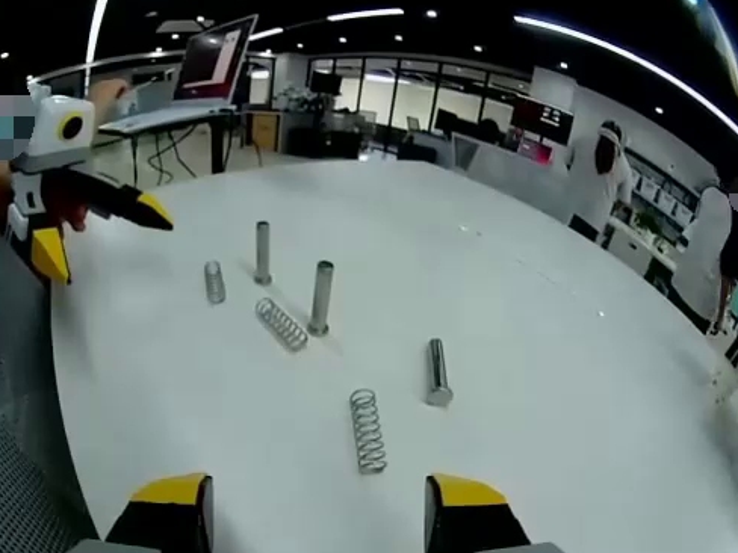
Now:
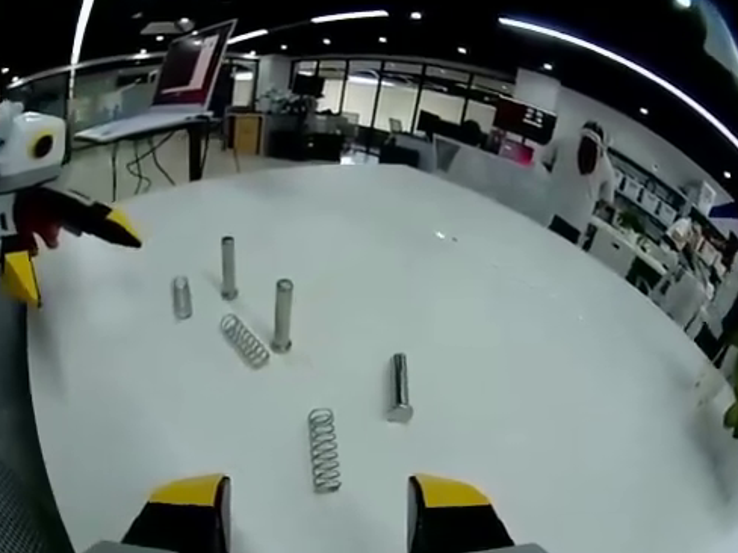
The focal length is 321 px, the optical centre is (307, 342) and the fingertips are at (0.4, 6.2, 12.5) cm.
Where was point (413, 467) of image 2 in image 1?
[440, 463]
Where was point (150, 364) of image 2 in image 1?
[183, 347]
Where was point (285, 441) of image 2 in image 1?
[325, 424]
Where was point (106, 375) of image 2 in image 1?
[137, 356]
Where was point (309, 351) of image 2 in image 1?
[346, 335]
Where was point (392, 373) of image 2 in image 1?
[429, 357]
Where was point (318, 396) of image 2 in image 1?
[358, 379]
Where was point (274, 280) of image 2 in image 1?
[315, 261]
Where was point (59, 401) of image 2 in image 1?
[87, 380]
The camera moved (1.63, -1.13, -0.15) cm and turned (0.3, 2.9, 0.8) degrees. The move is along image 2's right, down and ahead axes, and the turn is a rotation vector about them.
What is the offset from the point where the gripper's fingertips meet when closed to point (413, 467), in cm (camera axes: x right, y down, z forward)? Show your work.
In image 1: (440, 463)
Lens distortion: too large to triangulate
Estimated depth: about 18.1 cm
Right of the camera: about 6.6 cm
Down from the camera: about 7.8 cm
Offset = (right, down, depth) - fingertips = (6.6, 7.8, 18.1) - (0.4, 6.2, 12.5) = (6.2, 1.6, 5.6) cm
Between the fingers? no
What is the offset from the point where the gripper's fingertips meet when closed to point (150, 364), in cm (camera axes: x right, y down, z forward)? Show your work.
In image 1: (183, 347)
Lens distortion: too large to triangulate
Estimated depth: about 22.5 cm
Right of the camera: about -12.0 cm
Down from the camera: about 1.7 cm
Offset = (right, down, depth) - fingertips = (-12.0, 1.7, 22.5) - (0.4, 6.2, 12.5) = (-12.4, -4.5, 10.0) cm
Between the fingers? no
